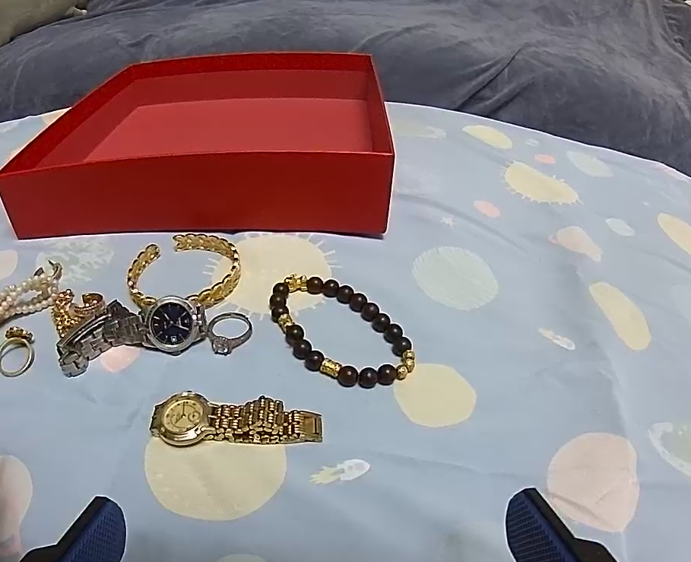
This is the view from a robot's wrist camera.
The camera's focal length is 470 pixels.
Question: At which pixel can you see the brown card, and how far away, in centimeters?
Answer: The camera can't see the brown card from here.

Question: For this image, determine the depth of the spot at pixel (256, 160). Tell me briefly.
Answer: 23.1 cm or so.

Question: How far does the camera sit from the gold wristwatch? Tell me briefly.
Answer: 16.2 cm.

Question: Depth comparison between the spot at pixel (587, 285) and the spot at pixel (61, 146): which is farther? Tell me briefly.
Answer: The more distant is the spot at pixel (61, 146).

